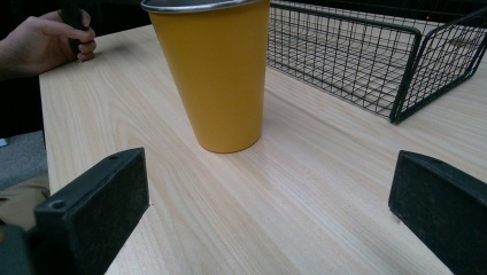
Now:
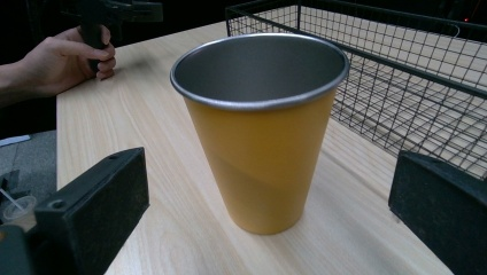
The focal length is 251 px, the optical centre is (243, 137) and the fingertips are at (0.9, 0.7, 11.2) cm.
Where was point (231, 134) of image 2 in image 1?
[189, 39]
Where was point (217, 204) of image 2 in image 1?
[189, 137]
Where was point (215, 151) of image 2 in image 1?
[179, 63]
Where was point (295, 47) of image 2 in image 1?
out of view
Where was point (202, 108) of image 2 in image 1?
[164, 16]
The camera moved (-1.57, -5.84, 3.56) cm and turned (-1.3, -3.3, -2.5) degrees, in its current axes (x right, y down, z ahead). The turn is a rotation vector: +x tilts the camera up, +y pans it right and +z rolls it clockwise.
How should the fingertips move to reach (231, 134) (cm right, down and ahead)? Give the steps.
Same point in image 1: (189, 39)
Lens distortion: small
Corrected for the turn = (189, 39) rotated by (1.3, 3.3, 2.5) degrees = (208, 31)
Shift in y = 31 - 134 = -103 px
Pixels from centre = 31 - 137 = -106 px
Depth = (focal length × move down - pixels from centre × move ahead) / shift = (251 × (-5.84) - (-106) × 3.56) / (-103) = (-1465.84 - (-377.36)) / (-103) = -1088.48 / (-103) = 10.6 cm
Right of the camera = (x - centre x) × depth / focal length = (231 - 243) × 10.6 / 251 = -0.5 cm
Down from the camera = (y - centre y) × depth / focal length = (134 - 137) × 10.6 / 251 = -0.1 cm
From the fingertips = (right, down, depth) - fingertips = (-0.5, -0.1, 10.6) - (0.9, 0.7, 11.2) = (-1.4, -0.8, -0.6) cm
Between the fingers? yes
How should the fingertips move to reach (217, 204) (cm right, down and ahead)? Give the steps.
Same point in image 1: (189, 137)
Lens distortion: small
Corrected for the turn = (189, 137) rotated by (1.3, 3.3, 2.5) degrees = (204, 129)
Shift in y = 129 - 204 = -75 px
Pixels from centre = 129 - 137 = -8 px
Depth = (focal length × move down - pixels from centre × move ahead) / shift = (251 × (-5.84) - (-8) × 3.56) / (-75) = (-1465.84 - (-28.48)) / (-75) = -1437.36 / (-75) = 19.2 cm
Right of the camera = (x - centre x) × depth / focal length = (217 - 243) × 19.2 / 251 = -2.0 cm
Down from the camera = (y - centre y) × depth / focal length = (204 - 137) × 19.2 / 251 = 5.1 cm
From the fingertips = (right, down, depth) - fingertips = (-2.0, 5.1, 19.2) - (0.9, 0.7, 11.2) = (-2.9, 4.4, 8.0) cm
Between the fingers? no
